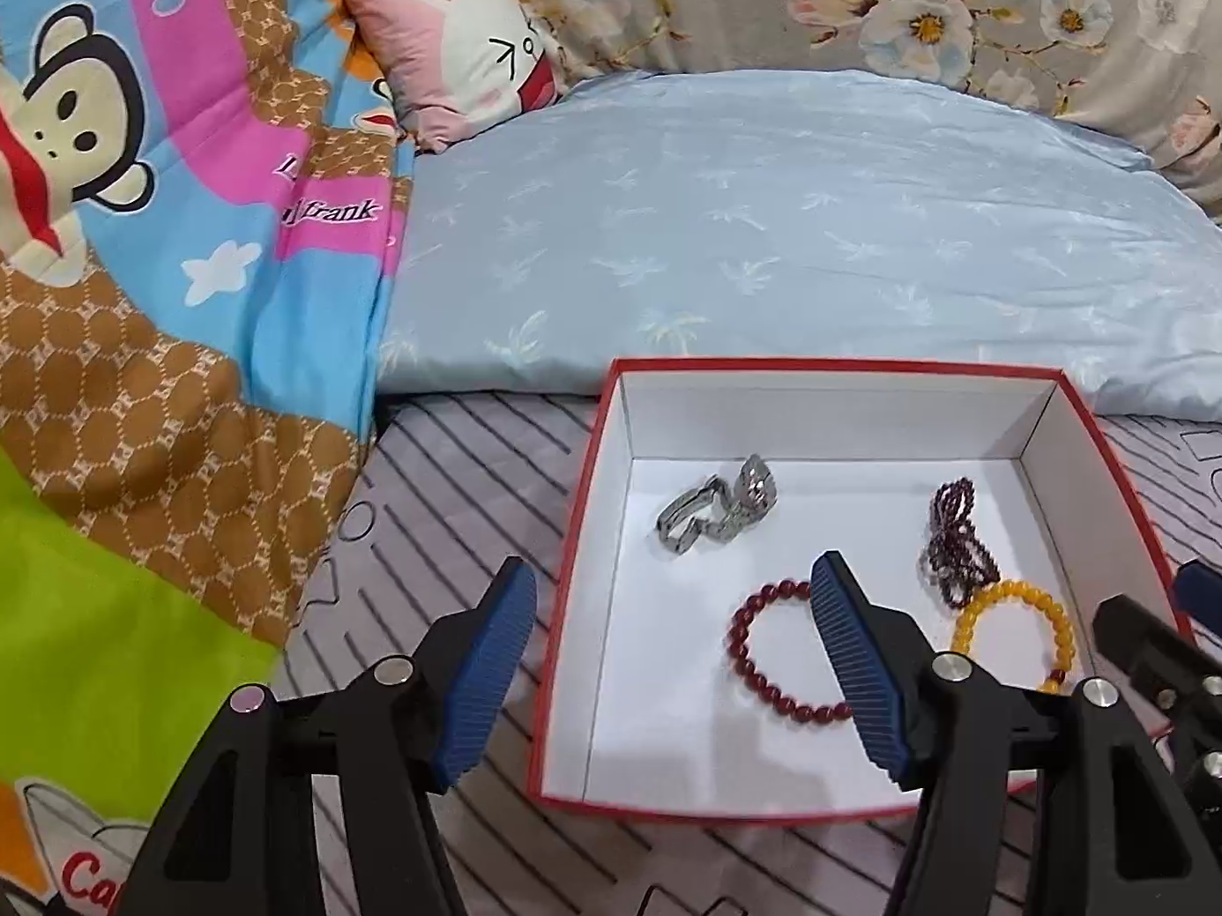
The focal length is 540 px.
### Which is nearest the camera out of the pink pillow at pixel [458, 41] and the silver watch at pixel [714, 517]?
The silver watch.

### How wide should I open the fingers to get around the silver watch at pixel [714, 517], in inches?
1.2 in.

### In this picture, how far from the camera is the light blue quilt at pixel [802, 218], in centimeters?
40.8 cm.

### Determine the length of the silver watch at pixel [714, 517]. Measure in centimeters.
6.0 cm.

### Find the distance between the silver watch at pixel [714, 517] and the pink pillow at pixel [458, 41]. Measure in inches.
28.6 in.

